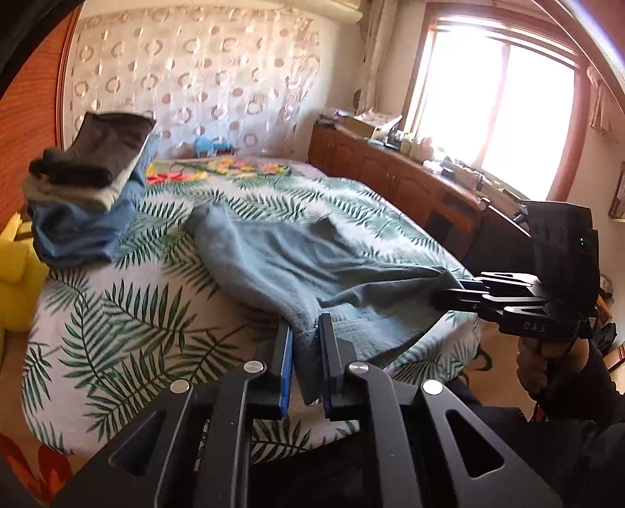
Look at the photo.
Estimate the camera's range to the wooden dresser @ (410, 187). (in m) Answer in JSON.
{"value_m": 1.42}
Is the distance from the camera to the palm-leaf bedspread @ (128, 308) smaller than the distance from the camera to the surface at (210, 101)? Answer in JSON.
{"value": true}
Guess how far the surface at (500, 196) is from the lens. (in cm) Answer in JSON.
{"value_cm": 116}
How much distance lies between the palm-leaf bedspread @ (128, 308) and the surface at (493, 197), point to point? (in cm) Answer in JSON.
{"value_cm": 181}
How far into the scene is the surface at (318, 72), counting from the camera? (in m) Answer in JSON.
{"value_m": 1.76}
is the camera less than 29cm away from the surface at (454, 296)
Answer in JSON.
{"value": true}
